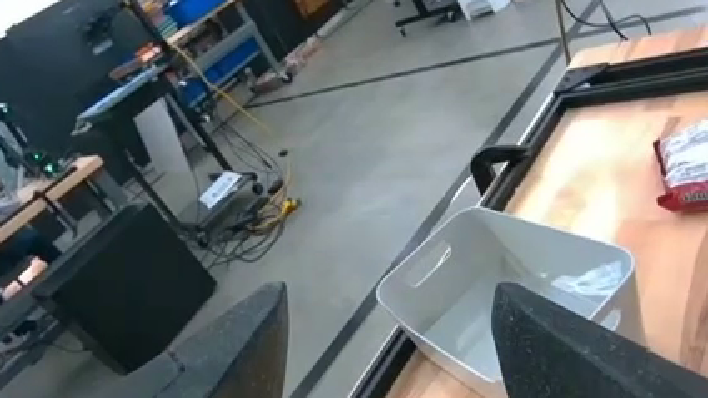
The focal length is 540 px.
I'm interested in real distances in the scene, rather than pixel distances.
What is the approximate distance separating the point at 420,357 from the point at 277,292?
452 millimetres

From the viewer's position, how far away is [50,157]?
2973 mm

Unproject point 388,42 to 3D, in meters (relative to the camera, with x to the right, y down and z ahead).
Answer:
(0.335, -1.522, 5.303)

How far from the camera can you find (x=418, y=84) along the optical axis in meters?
3.959

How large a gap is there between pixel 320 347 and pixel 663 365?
6.882 ft

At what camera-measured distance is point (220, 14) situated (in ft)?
17.995

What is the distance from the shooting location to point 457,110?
3.292m

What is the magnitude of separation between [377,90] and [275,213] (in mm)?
1567

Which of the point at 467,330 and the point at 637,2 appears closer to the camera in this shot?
the point at 467,330

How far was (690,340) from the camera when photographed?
0.404 m

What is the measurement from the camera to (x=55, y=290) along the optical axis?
221.7cm

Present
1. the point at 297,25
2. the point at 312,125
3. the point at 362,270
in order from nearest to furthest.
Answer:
the point at 362,270
the point at 312,125
the point at 297,25

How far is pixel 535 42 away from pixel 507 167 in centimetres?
317.7

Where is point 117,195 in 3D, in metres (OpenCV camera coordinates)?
(-1.306, -0.017, 2.943)

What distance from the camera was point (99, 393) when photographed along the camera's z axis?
2.467 metres

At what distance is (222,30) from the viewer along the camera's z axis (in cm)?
554.1

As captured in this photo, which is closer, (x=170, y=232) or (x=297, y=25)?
(x=170, y=232)

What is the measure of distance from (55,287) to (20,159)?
3.701 feet

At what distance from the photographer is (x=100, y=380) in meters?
2.560

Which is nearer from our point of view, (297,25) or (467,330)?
(467,330)

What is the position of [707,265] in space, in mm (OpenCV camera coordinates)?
(294, 56, 451)

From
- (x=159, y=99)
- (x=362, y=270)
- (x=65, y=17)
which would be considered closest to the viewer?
(x=362, y=270)

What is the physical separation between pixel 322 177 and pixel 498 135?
1.151 metres
